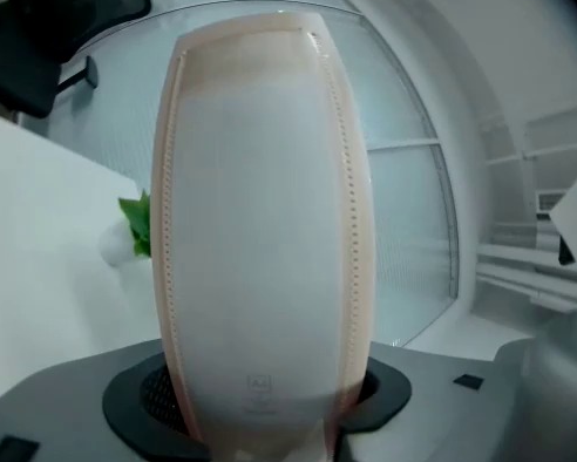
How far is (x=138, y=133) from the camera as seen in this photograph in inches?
18.88

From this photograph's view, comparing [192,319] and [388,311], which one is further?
[388,311]

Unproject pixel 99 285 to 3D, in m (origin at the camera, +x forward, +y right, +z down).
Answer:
(0.202, -0.338, 0.095)

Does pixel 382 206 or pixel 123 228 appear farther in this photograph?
pixel 382 206

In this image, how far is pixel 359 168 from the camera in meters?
0.062

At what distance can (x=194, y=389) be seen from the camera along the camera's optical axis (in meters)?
0.052

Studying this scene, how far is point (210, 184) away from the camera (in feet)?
0.182

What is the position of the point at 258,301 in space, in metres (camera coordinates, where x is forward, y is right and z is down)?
(0.055, -0.010, 0.024)

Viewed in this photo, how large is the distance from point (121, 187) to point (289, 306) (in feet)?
2.071

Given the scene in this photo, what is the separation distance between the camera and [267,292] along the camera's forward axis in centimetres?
5.6

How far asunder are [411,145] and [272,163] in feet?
3.777

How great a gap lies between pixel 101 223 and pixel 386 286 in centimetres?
110.2

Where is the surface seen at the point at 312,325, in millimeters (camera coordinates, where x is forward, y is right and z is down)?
(57, 9, 32)

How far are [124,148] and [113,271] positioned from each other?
1.675 ft

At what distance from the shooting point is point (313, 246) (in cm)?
5.7

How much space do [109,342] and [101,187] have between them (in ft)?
1.248

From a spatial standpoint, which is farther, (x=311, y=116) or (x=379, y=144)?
(x=379, y=144)

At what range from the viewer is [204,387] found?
5.3 centimetres

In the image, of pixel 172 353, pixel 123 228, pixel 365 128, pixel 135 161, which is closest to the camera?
pixel 172 353

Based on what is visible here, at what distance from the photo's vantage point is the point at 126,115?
0.456m

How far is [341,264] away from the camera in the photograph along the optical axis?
58mm

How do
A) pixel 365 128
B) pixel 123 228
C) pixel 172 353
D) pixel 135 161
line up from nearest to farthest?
1. pixel 172 353
2. pixel 123 228
3. pixel 135 161
4. pixel 365 128

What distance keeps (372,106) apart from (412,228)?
0.657m
